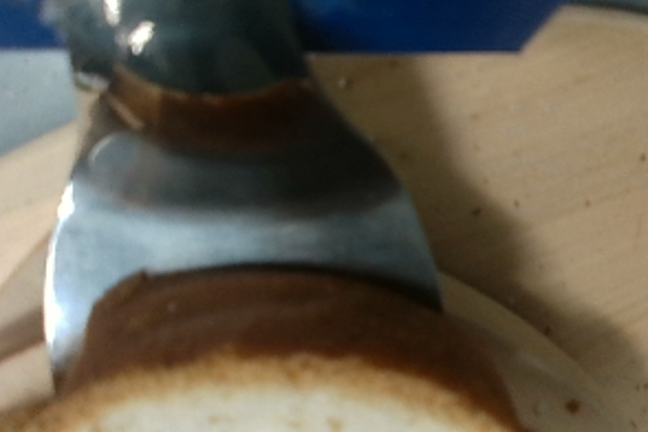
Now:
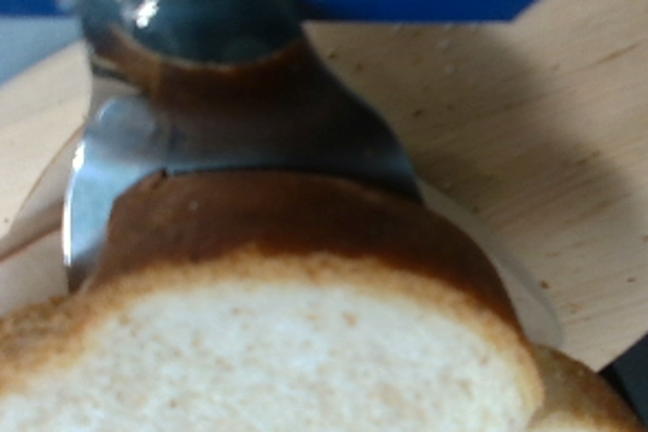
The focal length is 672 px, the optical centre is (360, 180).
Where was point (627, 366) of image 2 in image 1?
out of view
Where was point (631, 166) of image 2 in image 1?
out of view
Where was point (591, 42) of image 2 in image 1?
out of view
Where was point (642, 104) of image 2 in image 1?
out of view
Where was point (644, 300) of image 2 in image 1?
out of view
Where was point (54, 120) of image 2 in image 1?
[19, 227]
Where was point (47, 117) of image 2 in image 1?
[10, 224]
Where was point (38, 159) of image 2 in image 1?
out of view
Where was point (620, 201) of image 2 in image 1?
out of view
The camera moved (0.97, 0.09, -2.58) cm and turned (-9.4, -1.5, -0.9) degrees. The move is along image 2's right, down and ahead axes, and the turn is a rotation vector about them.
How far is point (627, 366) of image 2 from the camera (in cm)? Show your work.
Same point in image 1: out of view, so can't triangulate
Depth by eye: about 18.0 cm
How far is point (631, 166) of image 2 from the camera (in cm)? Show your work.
Same point in image 1: out of view, so can't triangulate
Depth by eye: about 13.4 cm
